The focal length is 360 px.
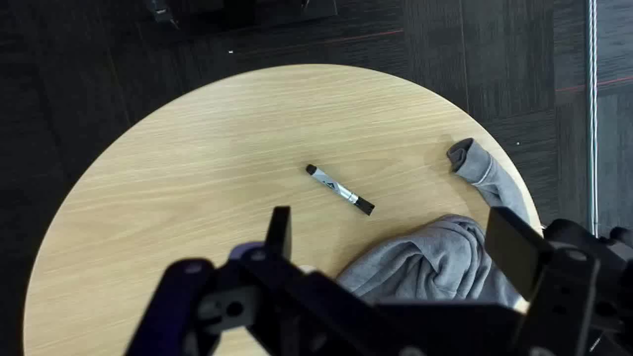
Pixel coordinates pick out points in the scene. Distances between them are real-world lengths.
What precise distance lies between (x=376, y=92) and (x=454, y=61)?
1.019 m

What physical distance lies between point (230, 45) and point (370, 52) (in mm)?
511

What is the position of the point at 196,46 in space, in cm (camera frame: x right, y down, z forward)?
(-42.2, -45.6, 124.5)

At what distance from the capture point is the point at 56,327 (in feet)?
1.779

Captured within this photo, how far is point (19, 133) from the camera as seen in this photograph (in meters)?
1.196

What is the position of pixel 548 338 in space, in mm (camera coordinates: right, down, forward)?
(46, 32, 73)

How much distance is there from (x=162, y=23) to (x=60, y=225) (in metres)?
0.921

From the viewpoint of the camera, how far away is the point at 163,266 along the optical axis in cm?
56.5

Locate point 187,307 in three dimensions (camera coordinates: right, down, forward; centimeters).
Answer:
(-3.3, 3.2, 9.1)

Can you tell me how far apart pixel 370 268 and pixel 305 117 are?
27.0 centimetres

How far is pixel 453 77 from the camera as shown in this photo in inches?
56.99

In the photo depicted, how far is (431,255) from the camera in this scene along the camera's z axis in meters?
0.563

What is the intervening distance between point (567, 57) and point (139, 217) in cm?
173.7

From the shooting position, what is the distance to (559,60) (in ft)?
4.997

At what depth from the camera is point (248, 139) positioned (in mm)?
555

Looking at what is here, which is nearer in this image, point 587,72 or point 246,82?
point 246,82

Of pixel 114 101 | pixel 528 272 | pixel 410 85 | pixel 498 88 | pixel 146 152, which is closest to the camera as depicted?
pixel 528 272

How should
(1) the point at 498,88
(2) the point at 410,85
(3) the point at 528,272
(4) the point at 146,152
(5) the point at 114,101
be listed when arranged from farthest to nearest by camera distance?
(1) the point at 498,88 → (5) the point at 114,101 → (2) the point at 410,85 → (4) the point at 146,152 → (3) the point at 528,272

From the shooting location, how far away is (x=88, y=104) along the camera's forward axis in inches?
47.94

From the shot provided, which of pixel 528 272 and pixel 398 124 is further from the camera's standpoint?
pixel 398 124

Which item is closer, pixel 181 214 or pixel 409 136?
pixel 181 214

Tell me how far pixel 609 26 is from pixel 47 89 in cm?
215.8

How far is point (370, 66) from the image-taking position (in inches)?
54.14
